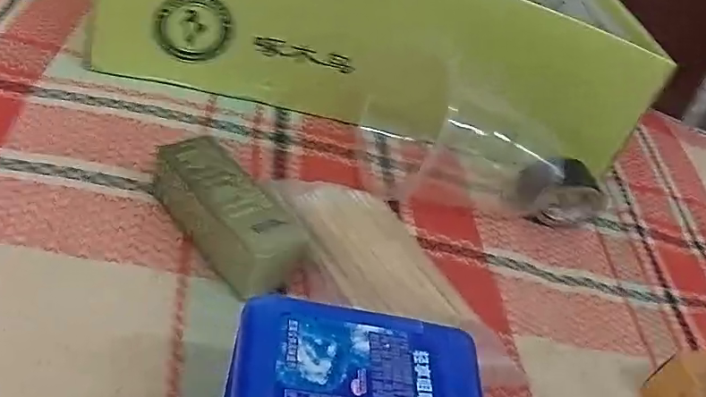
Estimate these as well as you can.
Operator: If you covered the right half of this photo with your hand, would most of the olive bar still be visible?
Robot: yes
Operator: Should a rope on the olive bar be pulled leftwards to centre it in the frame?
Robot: no
